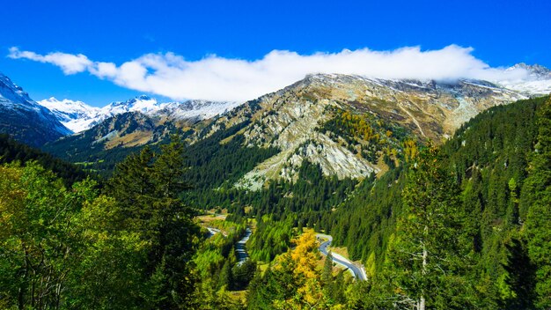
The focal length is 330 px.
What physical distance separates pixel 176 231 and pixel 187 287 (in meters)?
4.96

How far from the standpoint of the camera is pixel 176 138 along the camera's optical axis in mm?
33594

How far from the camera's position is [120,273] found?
21.1 meters

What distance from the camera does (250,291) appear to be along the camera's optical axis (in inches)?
2975

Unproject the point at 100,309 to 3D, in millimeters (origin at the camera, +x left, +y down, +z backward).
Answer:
(10356, 9156, -19344)

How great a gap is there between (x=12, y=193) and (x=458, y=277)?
2733 centimetres

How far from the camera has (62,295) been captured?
19.5m

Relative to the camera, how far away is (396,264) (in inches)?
1056

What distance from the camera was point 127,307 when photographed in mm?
21281

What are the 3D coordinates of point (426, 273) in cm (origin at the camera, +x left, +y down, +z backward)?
(-1138, 893, -2461)

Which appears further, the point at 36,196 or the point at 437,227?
the point at 437,227

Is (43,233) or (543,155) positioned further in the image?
(543,155)

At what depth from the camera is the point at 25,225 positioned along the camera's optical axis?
15.4 meters

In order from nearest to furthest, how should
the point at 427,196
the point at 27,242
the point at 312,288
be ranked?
the point at 27,242
the point at 427,196
the point at 312,288

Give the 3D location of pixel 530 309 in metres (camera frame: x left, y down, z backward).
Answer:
(-31.45, 19.07, -40.28)

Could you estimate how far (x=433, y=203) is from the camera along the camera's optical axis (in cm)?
2538

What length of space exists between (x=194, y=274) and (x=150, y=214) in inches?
291

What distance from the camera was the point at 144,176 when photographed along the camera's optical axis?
120 feet

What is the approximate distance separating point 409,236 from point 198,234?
2177cm

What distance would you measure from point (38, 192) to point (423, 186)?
26.2 m

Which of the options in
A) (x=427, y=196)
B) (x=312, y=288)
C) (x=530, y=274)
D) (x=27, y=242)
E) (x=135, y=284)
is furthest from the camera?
(x=530, y=274)

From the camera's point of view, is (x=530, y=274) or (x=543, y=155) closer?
(x=543, y=155)

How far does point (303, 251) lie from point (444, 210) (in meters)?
16.8
